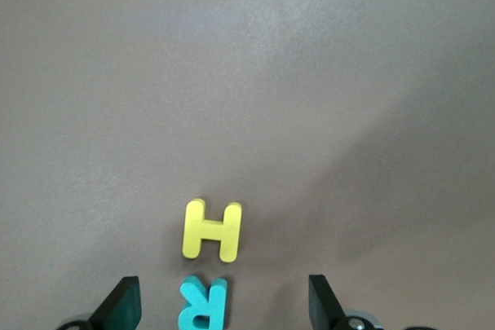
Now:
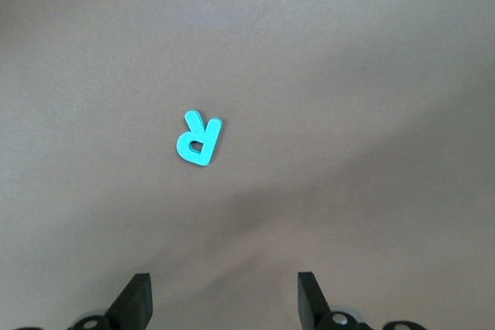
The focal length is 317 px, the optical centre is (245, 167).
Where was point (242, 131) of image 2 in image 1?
[253, 286]
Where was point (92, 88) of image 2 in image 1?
[67, 278]
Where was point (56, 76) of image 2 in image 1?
[24, 274]
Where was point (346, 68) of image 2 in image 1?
[359, 184]
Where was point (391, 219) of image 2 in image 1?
out of view
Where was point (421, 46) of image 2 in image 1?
[443, 137]
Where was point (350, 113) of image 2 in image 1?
[379, 234]
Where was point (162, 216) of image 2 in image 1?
out of view
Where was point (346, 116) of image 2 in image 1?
[375, 239]
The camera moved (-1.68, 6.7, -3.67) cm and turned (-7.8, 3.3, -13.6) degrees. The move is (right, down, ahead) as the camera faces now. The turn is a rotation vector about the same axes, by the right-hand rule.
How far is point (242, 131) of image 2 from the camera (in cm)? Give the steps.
Same point in image 1: (253, 286)
Lens distortion: small
Without the rotation = (253, 286) rotated by (7.8, -3.3, 13.6) degrees = (213, 236)
Parallax in y = 236 − 131 = 105 px
Pixels from centre = 236 − 167 = 69 px
Depth = (focal length × move down − pixels from centre × move ahead) / parallax = (317 × 6.7 − 69 × (-3.67)) / 105 = (2123.9 − (-253.23)) / 105 = 2377.13 / 105 = 22.6 cm
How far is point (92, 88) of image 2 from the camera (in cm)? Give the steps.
Same point in image 1: (67, 278)
Lens distortion: small
Without the rotation = (67, 278) rotated by (7.8, -3.3, 13.6) degrees = (31, 188)
Parallax in y = 188 − 88 = 100 px
Pixels from centre = 188 − 167 = 21 px
Depth = (focal length × move down − pixels from centre × move ahead) / parallax = (317 × 6.7 − 21 × (-3.67)) / 100 = (2123.9 − (-77.07)) / 100 = 2200.97 / 100 = 22.0 cm
